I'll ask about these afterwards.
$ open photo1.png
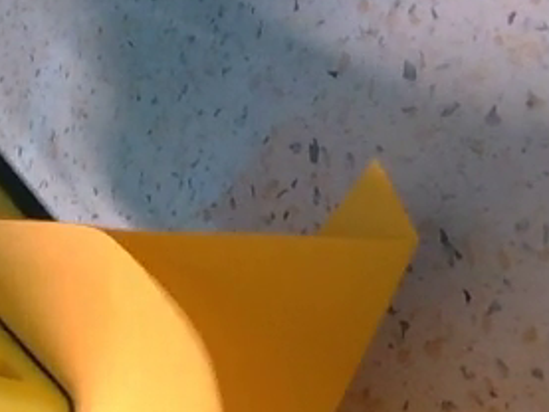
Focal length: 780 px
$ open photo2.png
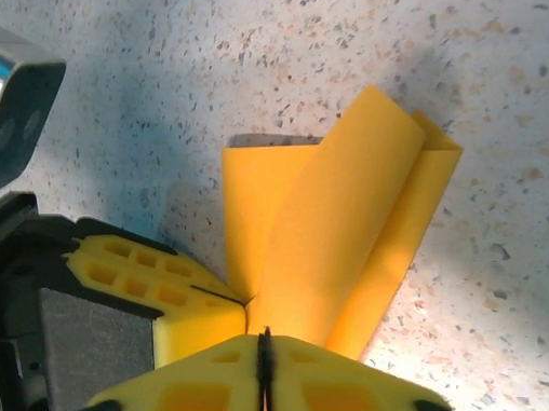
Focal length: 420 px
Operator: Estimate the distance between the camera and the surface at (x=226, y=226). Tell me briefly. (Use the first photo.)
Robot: I'd say 7in.
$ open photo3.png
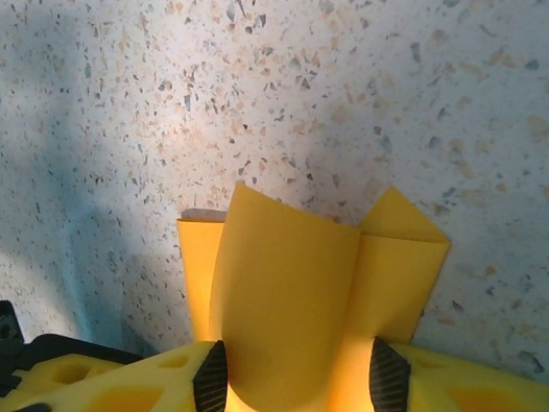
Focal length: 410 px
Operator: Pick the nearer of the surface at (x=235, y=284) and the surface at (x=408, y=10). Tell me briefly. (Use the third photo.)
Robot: The surface at (x=408, y=10), it seems.
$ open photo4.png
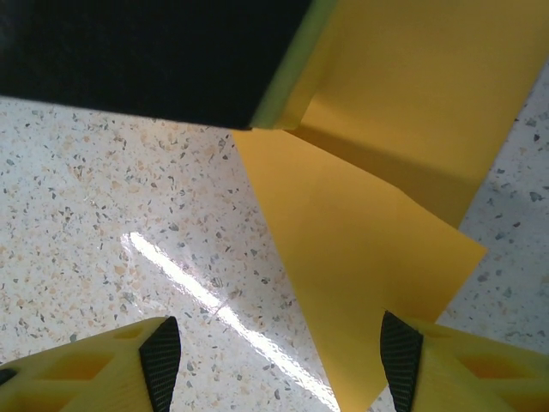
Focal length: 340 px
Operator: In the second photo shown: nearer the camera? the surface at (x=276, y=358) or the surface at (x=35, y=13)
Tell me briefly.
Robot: Going with the surface at (x=276, y=358).
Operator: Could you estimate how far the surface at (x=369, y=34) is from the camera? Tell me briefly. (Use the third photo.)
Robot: The surface at (x=369, y=34) sits about 3in away.
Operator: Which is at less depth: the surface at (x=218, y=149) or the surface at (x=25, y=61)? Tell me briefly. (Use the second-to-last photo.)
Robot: That's the surface at (x=218, y=149).
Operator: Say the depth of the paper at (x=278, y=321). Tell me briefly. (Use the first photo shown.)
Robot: Close to 5in.
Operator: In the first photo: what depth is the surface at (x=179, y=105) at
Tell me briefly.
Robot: Roughly 8in.
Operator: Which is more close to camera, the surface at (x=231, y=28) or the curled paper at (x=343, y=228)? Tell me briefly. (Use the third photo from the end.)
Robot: The curled paper at (x=343, y=228) sits closer.
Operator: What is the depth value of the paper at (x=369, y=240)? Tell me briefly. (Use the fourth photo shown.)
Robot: Estimated at 5in.
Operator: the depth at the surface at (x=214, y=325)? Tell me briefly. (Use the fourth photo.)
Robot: It's 6in away.
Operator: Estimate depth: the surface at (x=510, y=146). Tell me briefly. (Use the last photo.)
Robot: I'd say 5in.
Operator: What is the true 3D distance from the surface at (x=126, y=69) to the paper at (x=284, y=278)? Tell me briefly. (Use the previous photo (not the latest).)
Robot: Straight line: 3in.
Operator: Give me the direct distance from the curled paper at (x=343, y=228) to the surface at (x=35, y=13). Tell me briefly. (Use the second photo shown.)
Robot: I'd say 9in.
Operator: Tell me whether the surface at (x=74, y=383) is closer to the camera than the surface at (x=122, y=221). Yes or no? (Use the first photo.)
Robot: Yes.
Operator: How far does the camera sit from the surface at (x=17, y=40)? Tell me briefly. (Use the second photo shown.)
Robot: Around 5in.
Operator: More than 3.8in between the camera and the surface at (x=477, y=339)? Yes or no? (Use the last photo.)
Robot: No.
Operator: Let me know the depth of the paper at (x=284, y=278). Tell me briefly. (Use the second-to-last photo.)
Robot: 4in from the camera.
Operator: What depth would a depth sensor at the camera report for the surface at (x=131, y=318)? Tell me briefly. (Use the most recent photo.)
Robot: Roughly 6in.
